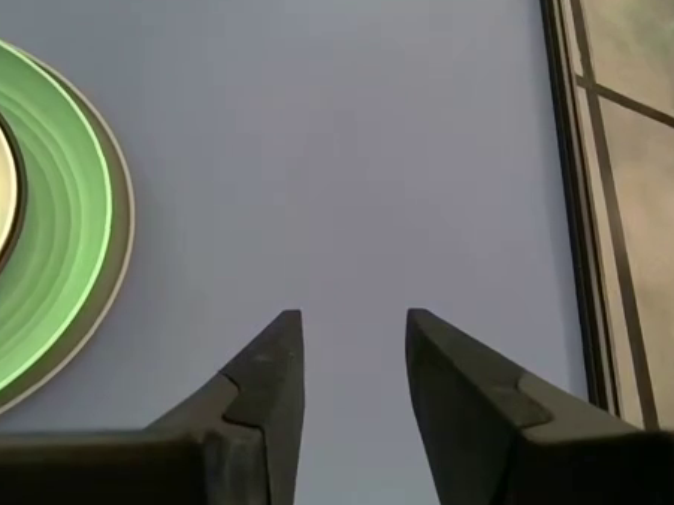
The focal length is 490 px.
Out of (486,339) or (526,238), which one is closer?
(486,339)

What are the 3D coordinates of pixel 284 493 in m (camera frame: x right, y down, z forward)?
(-0.008, 0.037, 0.073)

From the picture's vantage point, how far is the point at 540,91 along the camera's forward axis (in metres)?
0.577

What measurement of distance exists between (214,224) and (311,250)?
0.076 meters

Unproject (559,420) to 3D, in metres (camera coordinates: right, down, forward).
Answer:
(0.028, 0.021, 0.062)

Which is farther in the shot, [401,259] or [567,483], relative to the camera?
[401,259]

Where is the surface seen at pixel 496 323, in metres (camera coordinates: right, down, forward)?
(0.138, 0.062, 0.430)

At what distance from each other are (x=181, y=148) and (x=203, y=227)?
65 mm

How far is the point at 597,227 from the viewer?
0.507 m

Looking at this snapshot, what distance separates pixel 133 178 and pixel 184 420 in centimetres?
31.2

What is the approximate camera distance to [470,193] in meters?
0.472

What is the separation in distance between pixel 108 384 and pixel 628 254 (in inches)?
79.11

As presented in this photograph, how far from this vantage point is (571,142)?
539 mm

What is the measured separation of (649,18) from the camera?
8.797 feet

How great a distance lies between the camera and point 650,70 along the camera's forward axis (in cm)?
248.2

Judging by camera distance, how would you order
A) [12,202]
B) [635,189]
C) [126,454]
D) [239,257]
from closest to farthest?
[126,454] < [12,202] < [239,257] < [635,189]

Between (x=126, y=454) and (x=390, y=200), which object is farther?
(x=390, y=200)

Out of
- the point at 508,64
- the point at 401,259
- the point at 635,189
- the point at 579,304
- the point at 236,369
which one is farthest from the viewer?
the point at 635,189

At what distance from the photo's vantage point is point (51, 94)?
298mm

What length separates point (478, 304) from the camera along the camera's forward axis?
16.92 inches

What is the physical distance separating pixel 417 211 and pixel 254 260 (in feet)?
0.527

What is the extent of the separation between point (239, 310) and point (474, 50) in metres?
0.408

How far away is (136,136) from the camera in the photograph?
346mm
